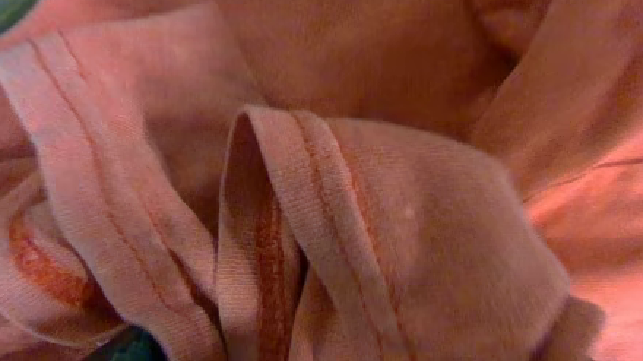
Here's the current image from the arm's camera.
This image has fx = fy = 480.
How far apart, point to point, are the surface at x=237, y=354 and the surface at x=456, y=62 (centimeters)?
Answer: 11 cm
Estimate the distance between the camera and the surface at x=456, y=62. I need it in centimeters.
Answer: 15 cm
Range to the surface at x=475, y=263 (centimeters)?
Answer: 8 cm
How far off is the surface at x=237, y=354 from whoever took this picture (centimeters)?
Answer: 9 cm
